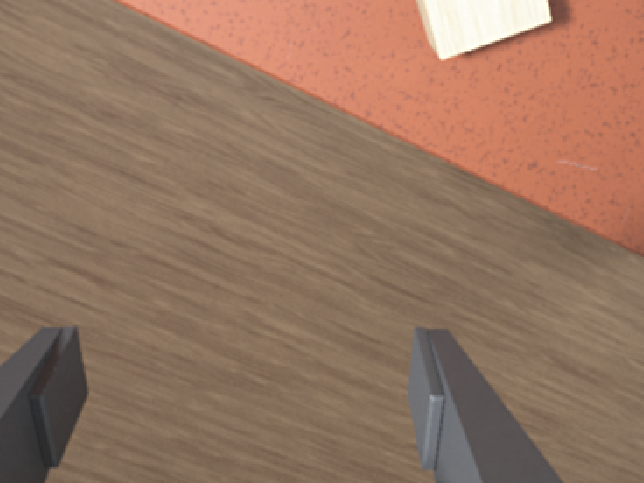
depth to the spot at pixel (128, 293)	1324 mm
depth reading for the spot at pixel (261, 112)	1145 mm
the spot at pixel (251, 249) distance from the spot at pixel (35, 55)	509 mm
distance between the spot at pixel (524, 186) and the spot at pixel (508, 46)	64 mm
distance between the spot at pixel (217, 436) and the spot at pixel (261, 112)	759 mm
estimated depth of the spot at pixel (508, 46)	271 mm
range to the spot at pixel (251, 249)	1277 mm
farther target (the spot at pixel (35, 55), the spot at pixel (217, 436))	The spot at pixel (217, 436)
